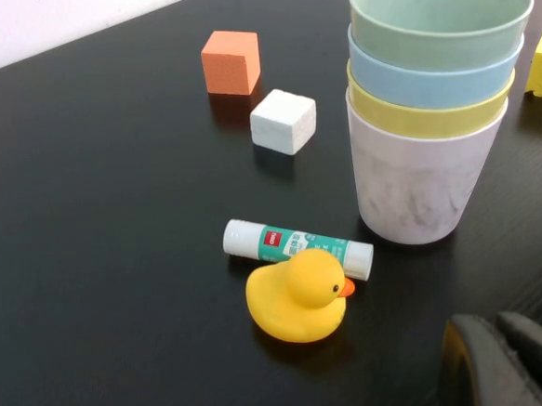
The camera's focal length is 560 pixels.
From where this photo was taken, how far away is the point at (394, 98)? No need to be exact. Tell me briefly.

Close to 24 centimetres.

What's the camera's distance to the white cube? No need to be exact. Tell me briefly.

38 centimetres, roughly.

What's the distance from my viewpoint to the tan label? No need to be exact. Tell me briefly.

I don't see any tan label in this image.

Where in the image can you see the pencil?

There isn't a pencil in this view.

